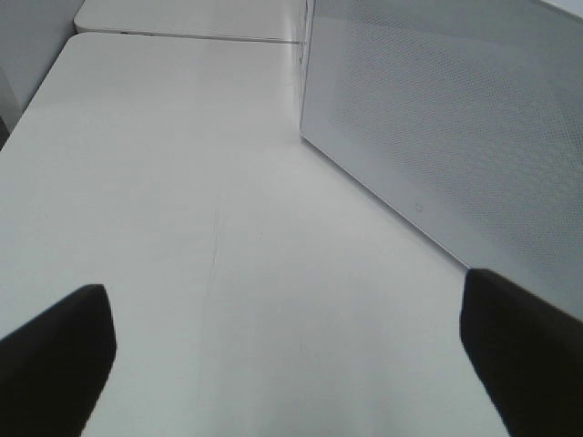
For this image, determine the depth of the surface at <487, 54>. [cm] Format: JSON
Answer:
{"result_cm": 30.9}
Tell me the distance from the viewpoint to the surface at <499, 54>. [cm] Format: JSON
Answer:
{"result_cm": 30.2}
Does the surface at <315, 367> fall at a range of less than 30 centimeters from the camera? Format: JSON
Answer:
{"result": false}
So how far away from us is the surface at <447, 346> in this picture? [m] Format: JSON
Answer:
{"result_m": 0.373}
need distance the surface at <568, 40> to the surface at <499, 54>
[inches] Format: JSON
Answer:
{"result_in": 1.8}
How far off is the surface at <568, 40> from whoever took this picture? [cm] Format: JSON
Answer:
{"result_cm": 26.3}
